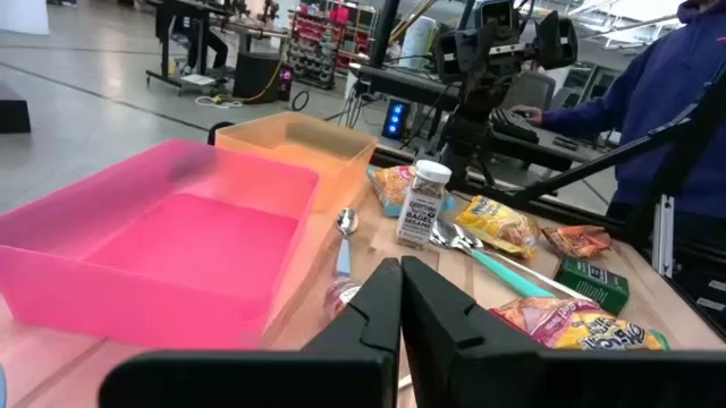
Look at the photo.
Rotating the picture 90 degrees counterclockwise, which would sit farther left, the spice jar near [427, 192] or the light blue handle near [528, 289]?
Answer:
the spice jar
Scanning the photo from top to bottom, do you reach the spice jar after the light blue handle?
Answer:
no
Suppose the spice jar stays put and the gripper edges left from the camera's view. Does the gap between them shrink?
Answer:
no
